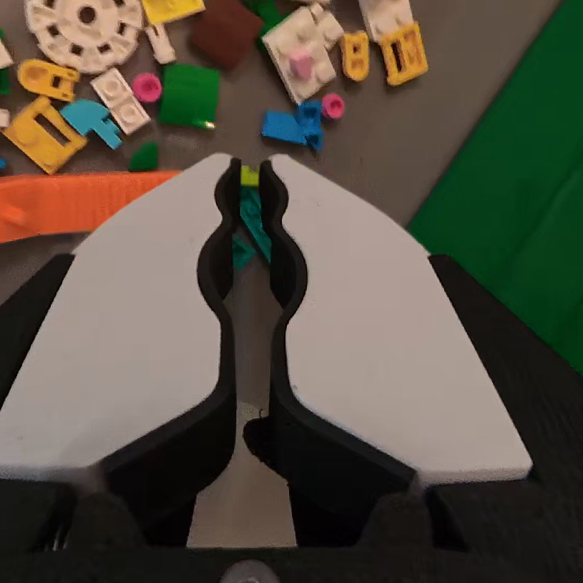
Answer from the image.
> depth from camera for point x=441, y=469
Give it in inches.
2.7 in
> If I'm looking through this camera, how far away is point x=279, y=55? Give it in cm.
15.8 cm
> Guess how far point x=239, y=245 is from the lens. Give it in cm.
17.8 cm
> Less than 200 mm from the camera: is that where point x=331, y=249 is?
yes
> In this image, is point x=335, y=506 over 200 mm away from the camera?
no
